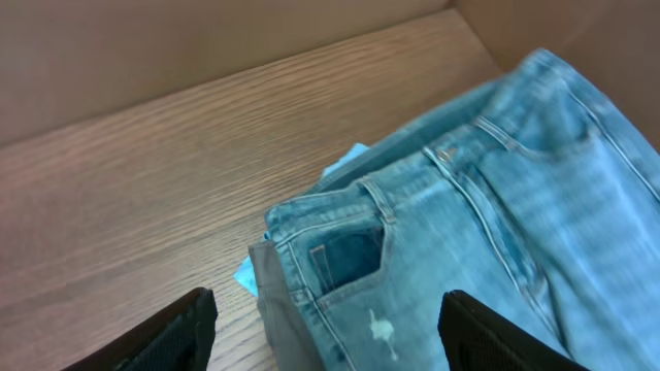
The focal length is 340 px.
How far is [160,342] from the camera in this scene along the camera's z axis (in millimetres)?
66

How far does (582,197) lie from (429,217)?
0.158 metres

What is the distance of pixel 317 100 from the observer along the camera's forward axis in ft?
1.307

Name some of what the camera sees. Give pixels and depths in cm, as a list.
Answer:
- bright-blue garment [248, 273]: 31.3 cm

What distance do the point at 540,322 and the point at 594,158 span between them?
17.2cm

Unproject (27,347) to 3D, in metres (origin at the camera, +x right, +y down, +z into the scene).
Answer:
(-0.251, 0.137, 0.278)

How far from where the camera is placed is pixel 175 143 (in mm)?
357

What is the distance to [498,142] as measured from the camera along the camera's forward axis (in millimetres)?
351

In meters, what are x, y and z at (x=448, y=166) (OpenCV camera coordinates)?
(0.125, -0.018, 0.345)

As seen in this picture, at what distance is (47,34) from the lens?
274mm

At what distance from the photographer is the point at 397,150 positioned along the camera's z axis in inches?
13.93

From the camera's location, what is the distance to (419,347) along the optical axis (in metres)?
0.274

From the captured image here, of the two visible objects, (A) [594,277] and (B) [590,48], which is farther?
(B) [590,48]

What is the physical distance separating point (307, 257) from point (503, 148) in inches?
9.20

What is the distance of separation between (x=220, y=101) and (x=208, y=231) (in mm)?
151

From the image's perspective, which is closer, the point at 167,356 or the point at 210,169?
the point at 167,356

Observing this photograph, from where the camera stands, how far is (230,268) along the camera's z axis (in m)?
0.320

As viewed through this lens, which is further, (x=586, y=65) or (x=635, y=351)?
(x=586, y=65)
